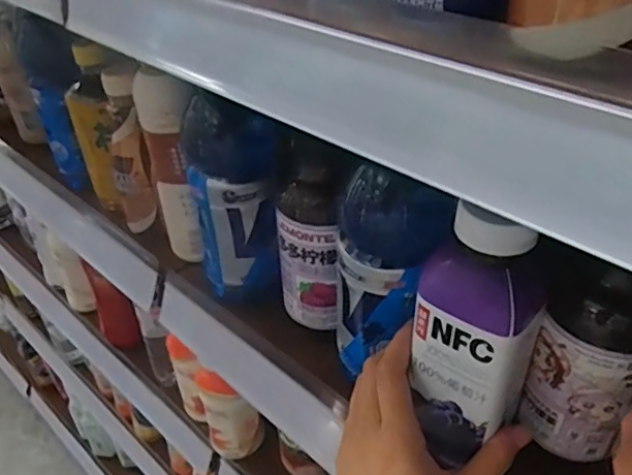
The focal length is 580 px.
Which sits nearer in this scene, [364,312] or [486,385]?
[486,385]

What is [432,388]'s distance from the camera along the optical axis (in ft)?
1.10

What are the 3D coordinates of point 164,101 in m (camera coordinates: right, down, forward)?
(-0.117, -0.105, 0.448)

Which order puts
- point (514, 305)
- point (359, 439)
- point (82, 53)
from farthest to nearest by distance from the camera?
point (82, 53) → point (359, 439) → point (514, 305)

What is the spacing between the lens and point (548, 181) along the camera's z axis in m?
0.18

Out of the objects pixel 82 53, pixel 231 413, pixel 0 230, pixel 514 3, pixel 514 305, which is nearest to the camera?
pixel 514 3

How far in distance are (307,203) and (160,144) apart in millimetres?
154

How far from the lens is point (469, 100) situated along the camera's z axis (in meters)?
0.19

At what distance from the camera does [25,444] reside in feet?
5.87

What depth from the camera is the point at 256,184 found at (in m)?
0.42

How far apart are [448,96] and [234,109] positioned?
240 millimetres

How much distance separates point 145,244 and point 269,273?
0.571ft

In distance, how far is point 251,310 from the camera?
51.6 centimetres

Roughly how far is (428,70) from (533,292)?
149 millimetres

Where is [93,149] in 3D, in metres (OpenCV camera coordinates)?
(-0.224, -0.089, 0.584)

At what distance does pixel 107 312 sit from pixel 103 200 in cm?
27.8

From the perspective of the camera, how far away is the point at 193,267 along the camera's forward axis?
0.55 m

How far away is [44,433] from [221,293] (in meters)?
1.56

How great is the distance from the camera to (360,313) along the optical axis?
369 millimetres

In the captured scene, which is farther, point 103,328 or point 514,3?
point 103,328

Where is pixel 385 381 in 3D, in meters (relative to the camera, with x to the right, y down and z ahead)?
(0.039, 0.082, 0.328)

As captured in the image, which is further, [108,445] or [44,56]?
[108,445]

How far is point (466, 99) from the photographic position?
0.19m
